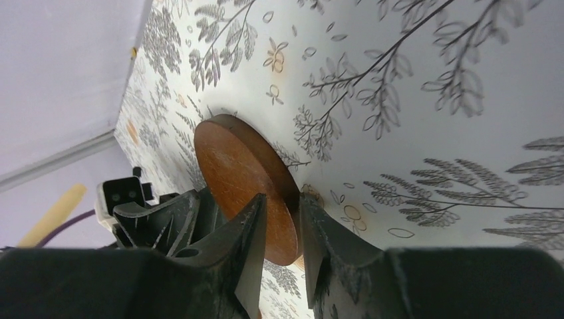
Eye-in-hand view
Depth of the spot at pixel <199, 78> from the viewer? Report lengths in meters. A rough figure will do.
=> 0.18 meters
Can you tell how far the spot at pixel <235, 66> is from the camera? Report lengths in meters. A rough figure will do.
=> 0.14 meters
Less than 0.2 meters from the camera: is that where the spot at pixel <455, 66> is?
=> yes
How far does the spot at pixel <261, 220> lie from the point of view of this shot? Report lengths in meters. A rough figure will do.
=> 0.11 meters
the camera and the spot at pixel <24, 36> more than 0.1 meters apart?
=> yes
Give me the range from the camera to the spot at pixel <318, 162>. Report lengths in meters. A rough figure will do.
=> 0.13 meters
